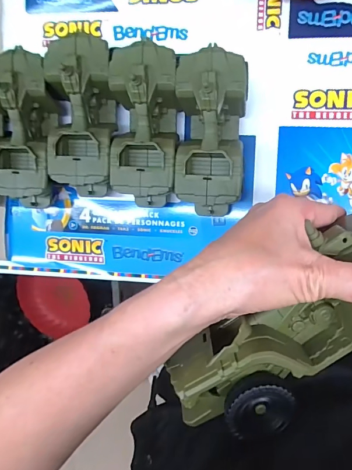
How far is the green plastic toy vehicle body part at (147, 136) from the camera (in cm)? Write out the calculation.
Edge pixels: (143, 39), (144, 207)
Real size ~ 20.8 cm
Size in pixels = sqrt((144 - 143)**2 + (207 - 39)**2) = 168 px
Focal length ~ 360 px
Distance from the camera = focal length * real size / size in pixels = 360 * 20.8 / 168 = 44.6 cm
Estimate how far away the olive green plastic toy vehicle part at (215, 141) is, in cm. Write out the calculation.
Edge pixels: (212, 45), (209, 215)
Real size ~ 20.6 cm
Size in pixels = sqrt((212 - 209)**2 + (215 - 45)**2) = 170 px
Distance from the camera = focal length * real size / size in pixels = 360 * 20.6 / 170 = 43.6 cm
